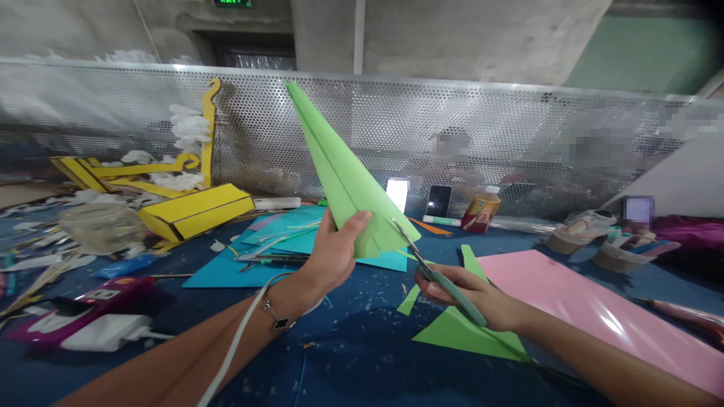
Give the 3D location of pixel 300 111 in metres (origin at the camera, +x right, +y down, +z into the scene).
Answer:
(-0.087, -0.148, 0.228)

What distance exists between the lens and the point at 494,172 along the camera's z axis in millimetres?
591

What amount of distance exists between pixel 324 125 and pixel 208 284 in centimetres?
39.4

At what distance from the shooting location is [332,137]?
9.32 inches

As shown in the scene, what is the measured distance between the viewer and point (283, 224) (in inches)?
19.65

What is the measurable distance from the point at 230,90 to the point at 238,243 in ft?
1.829

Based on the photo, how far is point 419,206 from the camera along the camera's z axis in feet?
2.116

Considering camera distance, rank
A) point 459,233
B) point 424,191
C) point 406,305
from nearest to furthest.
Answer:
point 406,305 → point 459,233 → point 424,191

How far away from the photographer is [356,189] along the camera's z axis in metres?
0.226

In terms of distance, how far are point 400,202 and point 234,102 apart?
637 millimetres

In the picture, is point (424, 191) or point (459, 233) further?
point (424, 191)

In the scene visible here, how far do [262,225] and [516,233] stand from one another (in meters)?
0.742

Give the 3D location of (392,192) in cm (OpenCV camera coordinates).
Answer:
(7.5, -3.9, 63.6)

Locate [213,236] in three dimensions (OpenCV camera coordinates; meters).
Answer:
(-0.382, 0.115, 0.445)

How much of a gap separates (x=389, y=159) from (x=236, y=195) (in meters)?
0.464

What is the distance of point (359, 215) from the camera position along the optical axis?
8.55 inches

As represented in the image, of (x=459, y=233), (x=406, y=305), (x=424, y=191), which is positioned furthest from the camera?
(x=424, y=191)

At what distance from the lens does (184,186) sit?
1.720 feet

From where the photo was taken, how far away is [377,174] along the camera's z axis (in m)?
0.618

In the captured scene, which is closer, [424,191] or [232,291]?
[232,291]

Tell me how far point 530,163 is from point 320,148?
2.206 feet

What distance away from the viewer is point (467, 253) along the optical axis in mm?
431
